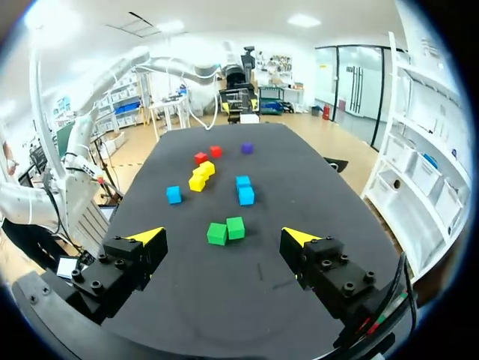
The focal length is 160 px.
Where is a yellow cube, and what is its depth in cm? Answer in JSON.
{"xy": [197, 183], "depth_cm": 39.3}
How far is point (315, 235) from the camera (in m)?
0.273
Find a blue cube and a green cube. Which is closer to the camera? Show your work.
Blue cube: at (245, 193), depth ~ 35.2 cm
Green cube: at (235, 224), depth ~ 28.0 cm
Compare the depths: 28.0 < 35.2
Closer: green cube
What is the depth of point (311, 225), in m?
0.295
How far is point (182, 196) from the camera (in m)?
0.394
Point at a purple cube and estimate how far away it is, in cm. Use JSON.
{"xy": [247, 148], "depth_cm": 55.4}
